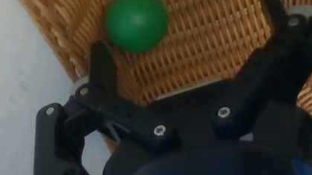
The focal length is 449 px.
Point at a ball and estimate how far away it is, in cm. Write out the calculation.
Location: (136, 20)
Edges: (104, 21), (167, 21)
Apparent size = 167 - 104 = 63 px
True size: about 4.5 cm
Depth = focal length * true size / apparent size = 449 * 4.5 / 63 = 32.1 cm
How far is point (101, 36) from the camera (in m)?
0.330
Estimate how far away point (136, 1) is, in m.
0.309
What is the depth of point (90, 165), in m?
0.445
